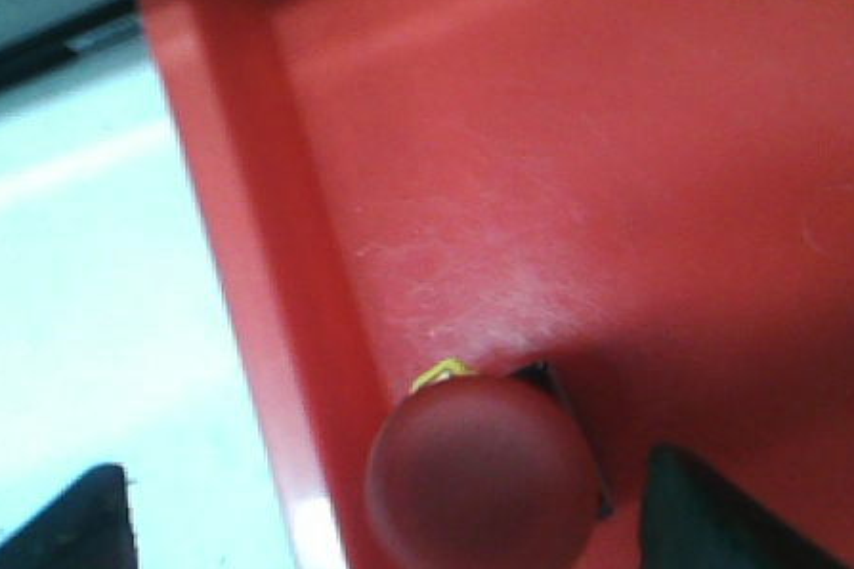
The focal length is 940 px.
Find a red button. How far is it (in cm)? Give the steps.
Pixel: (478, 487)
Endpoints: (382, 544), (581, 430)
Size in the image = √((581 − 382)² + (544 − 430)²) = 229 px
Real size ≈ 3.7 cm
Distance from the camera = focal length × real size / size in the image = 940 × 3.7 / 229 = 15.2 cm
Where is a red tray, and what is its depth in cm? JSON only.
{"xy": [694, 123], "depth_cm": 22.3}
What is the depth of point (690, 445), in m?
0.217
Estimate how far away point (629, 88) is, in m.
0.228
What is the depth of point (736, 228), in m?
0.219
